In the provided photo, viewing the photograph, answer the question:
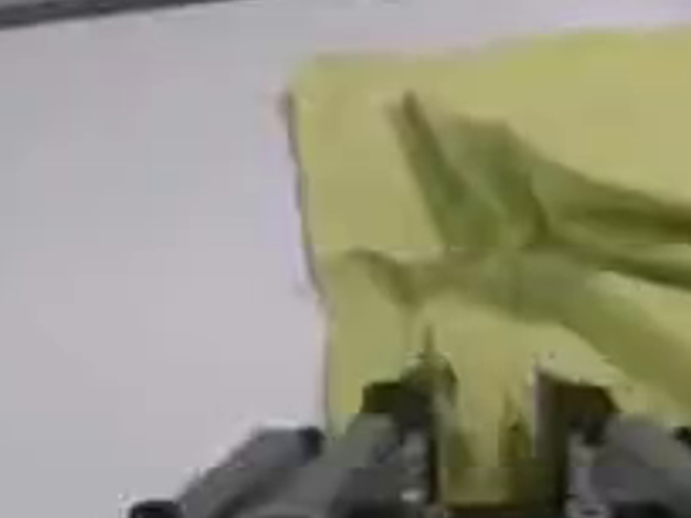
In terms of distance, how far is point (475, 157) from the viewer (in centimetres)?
34.5

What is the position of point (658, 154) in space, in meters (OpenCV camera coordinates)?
(0.098, -0.033, 0.341)

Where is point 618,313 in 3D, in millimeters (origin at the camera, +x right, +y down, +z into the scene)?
(68, 13, 279)

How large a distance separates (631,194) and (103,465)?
0.522 ft

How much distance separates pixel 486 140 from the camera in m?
0.34

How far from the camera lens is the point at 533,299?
29.4 cm

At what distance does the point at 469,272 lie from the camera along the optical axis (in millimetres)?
307

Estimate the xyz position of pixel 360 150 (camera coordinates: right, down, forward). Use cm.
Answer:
(0.6, -3.8, 38.5)

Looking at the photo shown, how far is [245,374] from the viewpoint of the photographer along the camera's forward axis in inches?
10.92

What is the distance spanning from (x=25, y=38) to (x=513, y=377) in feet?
1.27

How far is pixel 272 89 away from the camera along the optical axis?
1.493 feet

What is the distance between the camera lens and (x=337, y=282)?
308 mm

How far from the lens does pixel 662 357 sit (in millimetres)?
266

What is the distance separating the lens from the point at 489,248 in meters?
0.32
